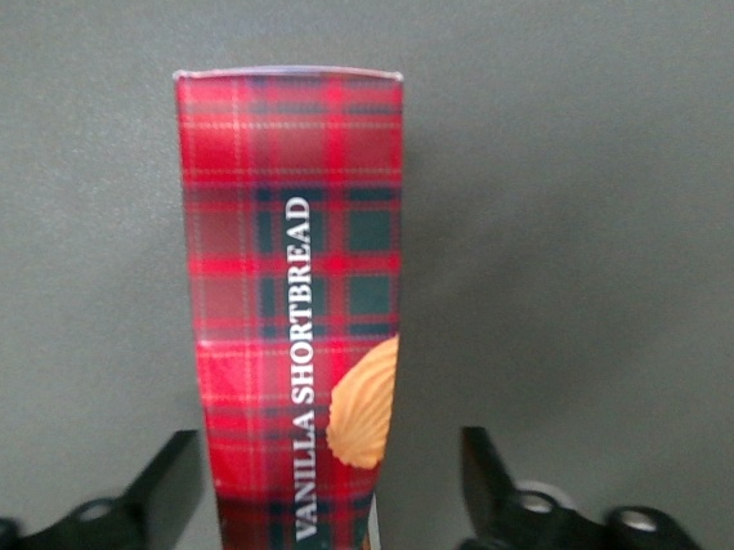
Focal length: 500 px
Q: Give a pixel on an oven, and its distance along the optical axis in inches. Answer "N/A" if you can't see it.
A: N/A
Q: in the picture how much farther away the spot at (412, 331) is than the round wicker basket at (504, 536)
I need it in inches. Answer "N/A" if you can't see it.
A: N/A
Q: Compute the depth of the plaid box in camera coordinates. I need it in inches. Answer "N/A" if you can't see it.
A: roughly 4 in
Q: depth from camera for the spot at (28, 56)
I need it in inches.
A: roughly 7 in
